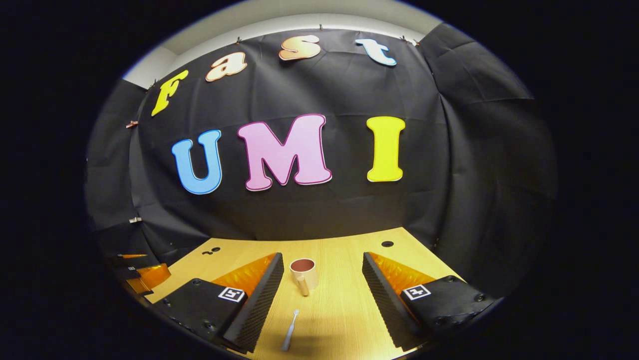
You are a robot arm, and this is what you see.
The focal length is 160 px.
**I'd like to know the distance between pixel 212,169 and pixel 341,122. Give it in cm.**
57.1 centimetres

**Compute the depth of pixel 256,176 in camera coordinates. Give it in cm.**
59.0 centimetres

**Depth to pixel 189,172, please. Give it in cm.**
56.2 centimetres

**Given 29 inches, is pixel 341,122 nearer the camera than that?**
yes

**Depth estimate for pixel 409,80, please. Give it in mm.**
487 millimetres

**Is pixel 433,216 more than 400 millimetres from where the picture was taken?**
yes

